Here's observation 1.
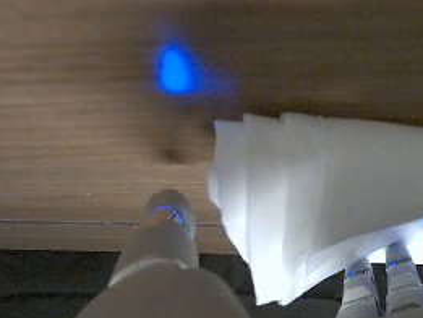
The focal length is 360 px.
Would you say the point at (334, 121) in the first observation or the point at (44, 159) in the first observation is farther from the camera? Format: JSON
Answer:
{"estimate": "point at (44, 159) in the first observation"}
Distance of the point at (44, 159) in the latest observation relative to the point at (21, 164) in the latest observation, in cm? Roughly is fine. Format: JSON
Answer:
{"estimate_cm": 2}
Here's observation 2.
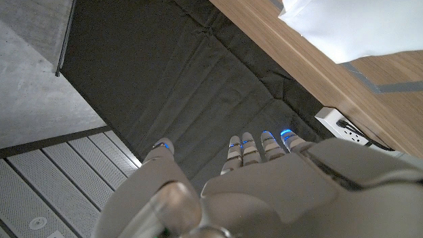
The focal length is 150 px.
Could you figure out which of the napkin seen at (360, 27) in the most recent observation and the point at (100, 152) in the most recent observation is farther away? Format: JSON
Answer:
{"estimate": "point at (100, 152) in the most recent observation"}
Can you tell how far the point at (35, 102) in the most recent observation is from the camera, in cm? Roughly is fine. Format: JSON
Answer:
{"estimate_cm": 104}
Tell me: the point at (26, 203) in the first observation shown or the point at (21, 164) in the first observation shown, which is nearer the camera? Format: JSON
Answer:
{"estimate": "point at (21, 164) in the first observation shown"}
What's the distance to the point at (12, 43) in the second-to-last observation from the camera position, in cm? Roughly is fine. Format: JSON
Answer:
{"estimate_cm": 10}
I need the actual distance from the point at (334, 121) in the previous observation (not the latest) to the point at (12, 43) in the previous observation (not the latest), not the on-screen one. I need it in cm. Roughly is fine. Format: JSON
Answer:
{"estimate_cm": 8}
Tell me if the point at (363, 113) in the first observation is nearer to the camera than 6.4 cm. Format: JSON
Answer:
{"estimate": false}
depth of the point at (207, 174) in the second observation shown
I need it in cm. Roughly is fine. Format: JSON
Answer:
{"estimate_cm": 81}
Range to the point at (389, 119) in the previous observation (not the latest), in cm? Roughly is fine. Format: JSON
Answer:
{"estimate_cm": 10}
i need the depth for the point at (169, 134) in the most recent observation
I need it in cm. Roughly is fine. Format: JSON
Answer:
{"estimate_cm": 84}
